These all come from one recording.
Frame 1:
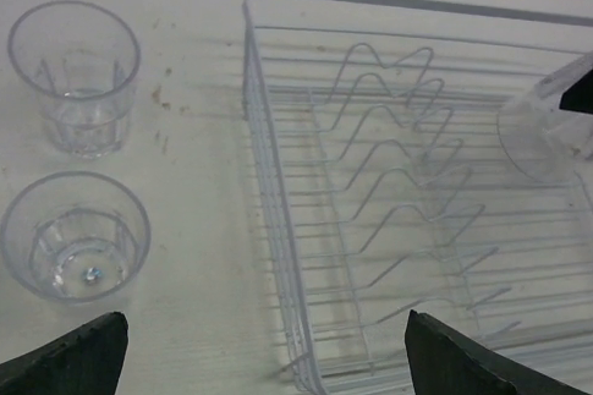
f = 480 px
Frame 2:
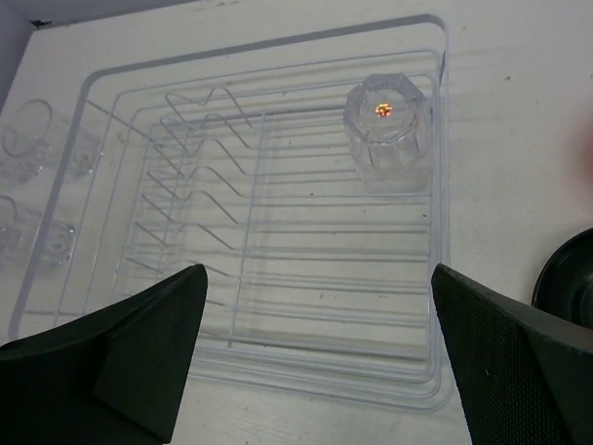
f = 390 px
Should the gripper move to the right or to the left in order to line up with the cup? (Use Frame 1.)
left
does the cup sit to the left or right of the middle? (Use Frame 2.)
right
